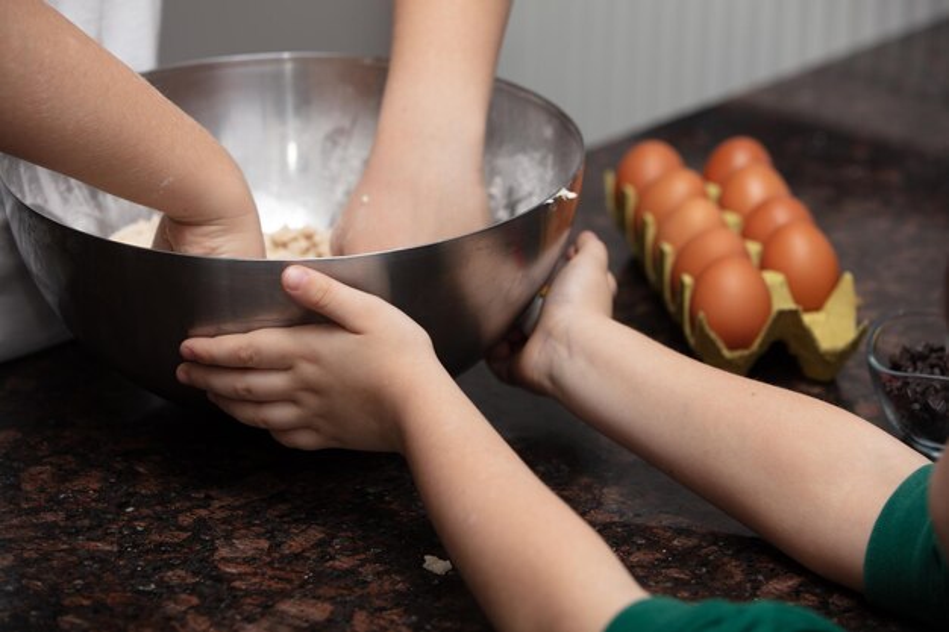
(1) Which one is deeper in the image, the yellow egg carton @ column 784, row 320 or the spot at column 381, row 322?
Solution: the yellow egg carton @ column 784, row 320
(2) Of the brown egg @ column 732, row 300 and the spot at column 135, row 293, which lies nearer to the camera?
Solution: the spot at column 135, row 293
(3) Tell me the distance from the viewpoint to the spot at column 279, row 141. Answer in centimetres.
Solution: ~119.6cm
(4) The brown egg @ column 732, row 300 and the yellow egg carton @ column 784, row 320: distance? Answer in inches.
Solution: ~1.2in
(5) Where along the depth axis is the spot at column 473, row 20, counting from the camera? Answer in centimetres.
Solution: ~109.3cm
